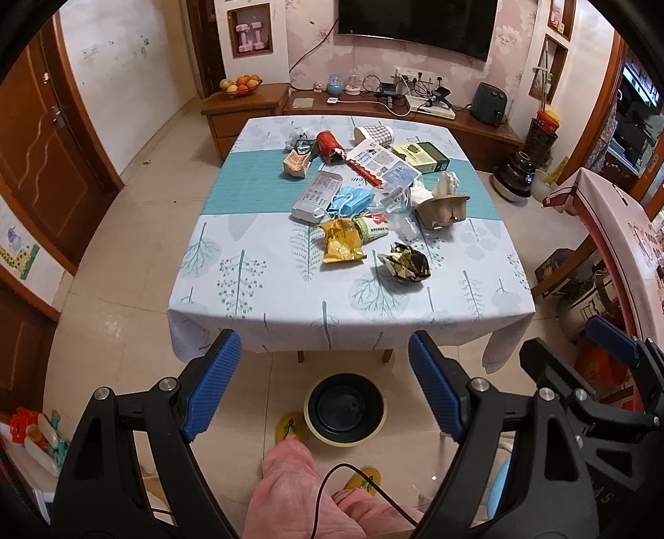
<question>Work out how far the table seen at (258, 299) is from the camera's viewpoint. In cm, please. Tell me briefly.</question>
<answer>37.9 centimetres, roughly.</answer>
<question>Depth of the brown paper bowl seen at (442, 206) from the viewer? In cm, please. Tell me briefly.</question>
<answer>40.7 centimetres, roughly.</answer>
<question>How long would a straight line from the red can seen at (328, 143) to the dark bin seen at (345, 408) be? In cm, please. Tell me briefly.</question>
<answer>approx 84.7 centimetres</answer>
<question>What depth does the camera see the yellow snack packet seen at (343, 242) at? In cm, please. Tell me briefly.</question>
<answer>It's about 41.5 centimetres away.</answer>
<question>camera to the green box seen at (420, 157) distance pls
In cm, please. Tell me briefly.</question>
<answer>Its depth is about 55.6 centimetres.</answer>
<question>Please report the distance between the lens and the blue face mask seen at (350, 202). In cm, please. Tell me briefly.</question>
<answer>About 46.4 centimetres.</answer>
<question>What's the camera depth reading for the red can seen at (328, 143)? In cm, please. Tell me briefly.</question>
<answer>56.3 centimetres or so.</answer>
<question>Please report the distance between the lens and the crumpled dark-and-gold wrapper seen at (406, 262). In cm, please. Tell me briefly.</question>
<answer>That's 36.8 centimetres.</answer>
